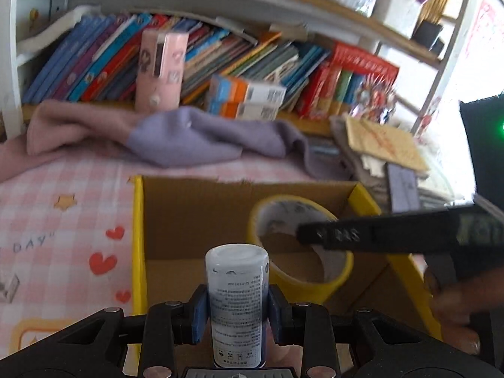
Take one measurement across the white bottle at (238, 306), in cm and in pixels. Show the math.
True span ~ 2.5 cm
Edge pixels: (209, 306), (263, 306)
Span in the image = 263 - 209 = 54 px
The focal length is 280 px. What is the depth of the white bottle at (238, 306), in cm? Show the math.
Depth = focal length * true span / span in the image = 280 * 2.5 / 54 = 13.0 cm
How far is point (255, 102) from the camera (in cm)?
51.7
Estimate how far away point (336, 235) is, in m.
0.160
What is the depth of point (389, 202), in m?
0.422
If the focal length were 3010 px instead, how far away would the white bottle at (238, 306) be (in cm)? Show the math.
Depth = focal length * true span / span in the image = 3010 * 2.5 / 54 = 139.4 cm
